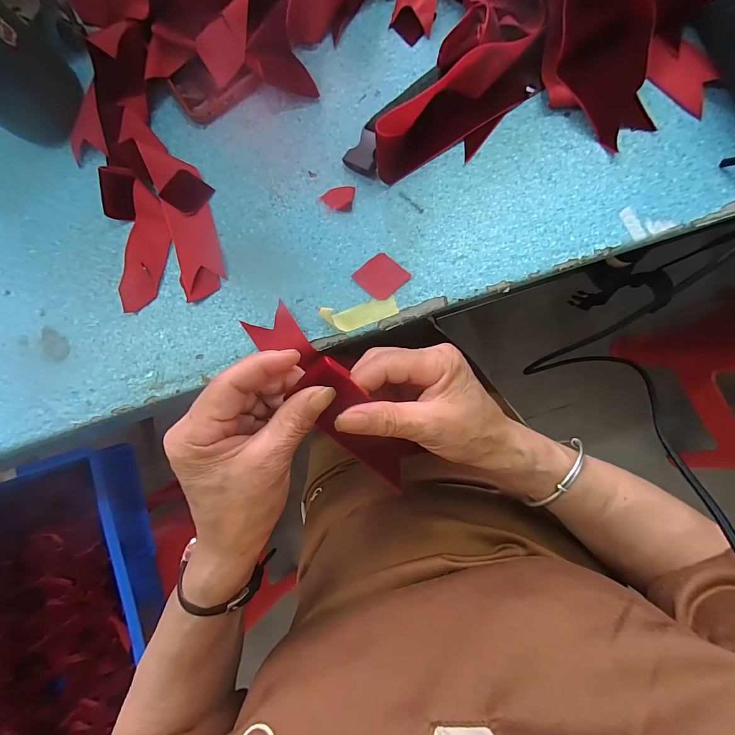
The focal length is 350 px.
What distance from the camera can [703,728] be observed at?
13.6 centimetres

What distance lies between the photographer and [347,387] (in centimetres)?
21.8

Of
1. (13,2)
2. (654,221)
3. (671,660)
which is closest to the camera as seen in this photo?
(671,660)

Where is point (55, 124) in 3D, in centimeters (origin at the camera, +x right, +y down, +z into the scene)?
(-28.1, -21.9, 31.9)

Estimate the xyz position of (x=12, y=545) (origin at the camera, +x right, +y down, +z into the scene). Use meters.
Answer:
(-0.536, 0.269, 0.533)

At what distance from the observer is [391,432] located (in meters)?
0.213

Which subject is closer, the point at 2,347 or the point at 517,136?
the point at 517,136

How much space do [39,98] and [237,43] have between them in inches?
6.89

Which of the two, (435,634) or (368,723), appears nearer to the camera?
(368,723)

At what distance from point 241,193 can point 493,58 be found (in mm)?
226

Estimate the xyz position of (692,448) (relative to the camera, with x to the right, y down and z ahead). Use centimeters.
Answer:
(69.9, 17.5, 76.0)

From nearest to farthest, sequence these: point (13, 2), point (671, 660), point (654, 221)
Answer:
point (671, 660)
point (654, 221)
point (13, 2)

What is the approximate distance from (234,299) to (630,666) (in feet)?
1.104

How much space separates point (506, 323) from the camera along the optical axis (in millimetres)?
941

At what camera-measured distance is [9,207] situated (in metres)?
0.337

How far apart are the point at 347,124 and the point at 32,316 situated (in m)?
0.336

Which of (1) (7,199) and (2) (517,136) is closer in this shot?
(2) (517,136)

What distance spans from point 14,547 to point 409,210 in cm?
73.7

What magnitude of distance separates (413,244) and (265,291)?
0.132 meters

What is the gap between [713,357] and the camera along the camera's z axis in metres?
0.696

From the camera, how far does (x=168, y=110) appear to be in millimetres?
326

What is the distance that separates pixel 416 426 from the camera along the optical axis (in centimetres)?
21.2

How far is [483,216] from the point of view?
28.7 cm
